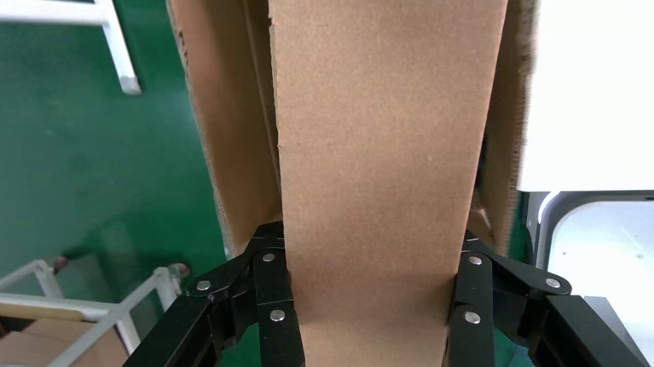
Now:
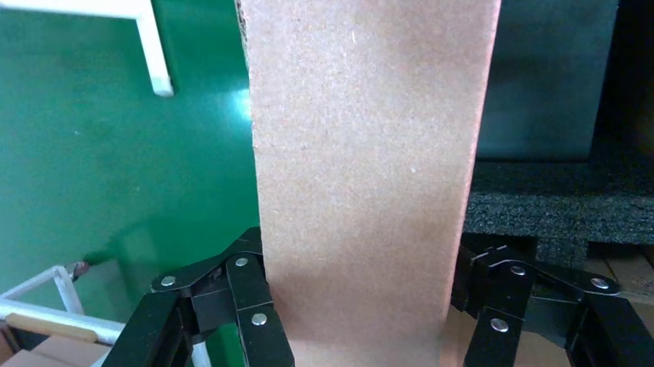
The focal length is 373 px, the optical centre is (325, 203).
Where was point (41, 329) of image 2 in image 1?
[28, 315]
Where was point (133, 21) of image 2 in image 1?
[99, 27]
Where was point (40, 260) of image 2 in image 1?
[18, 258]
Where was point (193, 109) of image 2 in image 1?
[160, 105]
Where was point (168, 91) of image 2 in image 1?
[136, 90]
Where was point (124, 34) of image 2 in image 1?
[89, 39]
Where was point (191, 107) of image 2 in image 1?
[157, 104]
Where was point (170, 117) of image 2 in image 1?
[139, 113]
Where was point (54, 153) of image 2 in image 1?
[27, 153]
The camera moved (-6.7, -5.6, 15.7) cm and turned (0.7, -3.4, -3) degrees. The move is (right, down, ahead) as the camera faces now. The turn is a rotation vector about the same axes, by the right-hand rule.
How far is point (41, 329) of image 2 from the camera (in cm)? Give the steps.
In image 1: (28, 315)
Lens distortion: small
Corrected for the turn = (28, 315) rotated by (-0.7, 3.4, 3) degrees = (56, 300)
Shift in y = 300 - 329 = -29 px
Pixels from centre = 300 - 203 = 97 px
Depth = (focal length · move down - pixels from centre · move ahead) / shift = (373 · (-5.6) - 97 · 15.7) / (-29) = (-2088.8 - 1522.9) / (-29) = -3611.7 / (-29) = 124.5 cm
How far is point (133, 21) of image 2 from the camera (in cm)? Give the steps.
In image 1: (99, 27)
Lens distortion: small
Corrected for the turn = (99, 27) rotated by (-0.7, 3.4, 3) degrees = (138, 28)
Shift in y = 28 - 21 = 7 px, too small to triangulate
Depth by eye ≈ 116.2 cm
